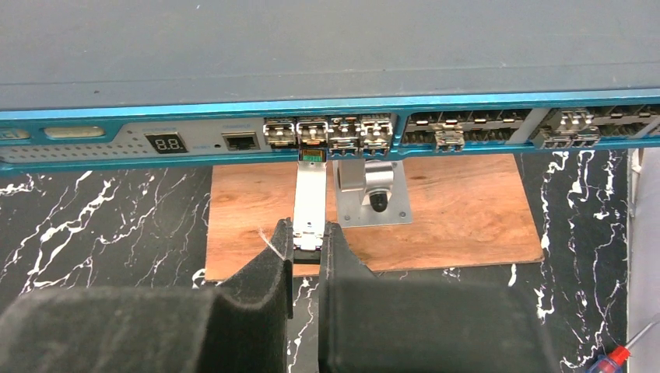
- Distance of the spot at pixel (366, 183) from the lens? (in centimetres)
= 40.5
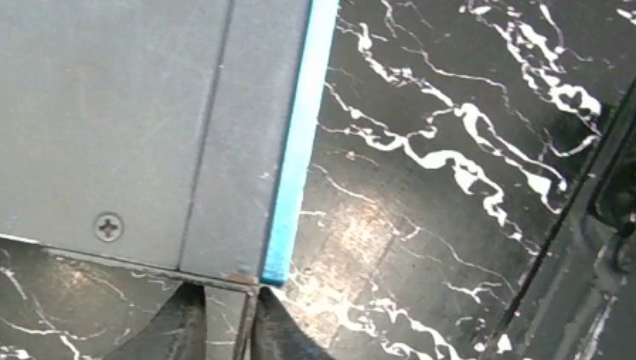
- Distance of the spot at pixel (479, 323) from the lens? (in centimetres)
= 47.3
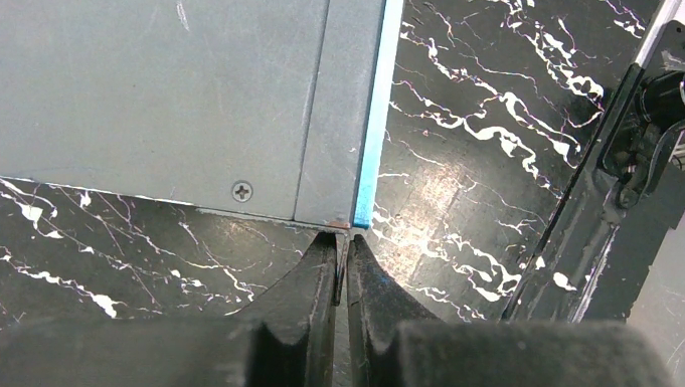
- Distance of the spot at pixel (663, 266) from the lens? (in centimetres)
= 47.1
